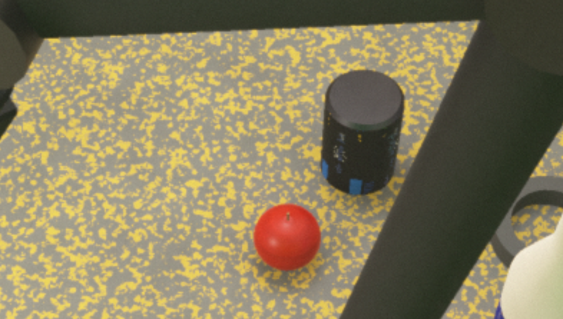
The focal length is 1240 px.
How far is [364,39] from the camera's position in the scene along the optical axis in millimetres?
1354

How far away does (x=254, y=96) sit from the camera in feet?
4.275

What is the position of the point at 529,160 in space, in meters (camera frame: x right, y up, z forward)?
(0.102, -0.001, 0.521)

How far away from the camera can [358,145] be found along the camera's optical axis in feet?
3.808

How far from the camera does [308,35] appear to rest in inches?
53.40

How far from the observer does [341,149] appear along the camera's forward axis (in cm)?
117.5

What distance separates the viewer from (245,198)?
4.018ft

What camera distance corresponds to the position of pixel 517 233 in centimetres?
120.5

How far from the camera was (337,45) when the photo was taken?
134.8 cm

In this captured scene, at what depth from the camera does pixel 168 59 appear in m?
1.333
